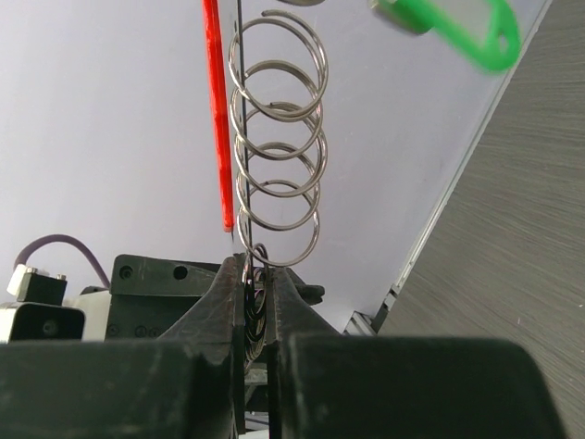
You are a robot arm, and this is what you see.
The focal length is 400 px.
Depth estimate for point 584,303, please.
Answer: 417 mm
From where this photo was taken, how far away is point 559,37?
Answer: 572 mm
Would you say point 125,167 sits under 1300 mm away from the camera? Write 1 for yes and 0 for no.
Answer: 1
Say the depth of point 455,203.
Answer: 642 mm
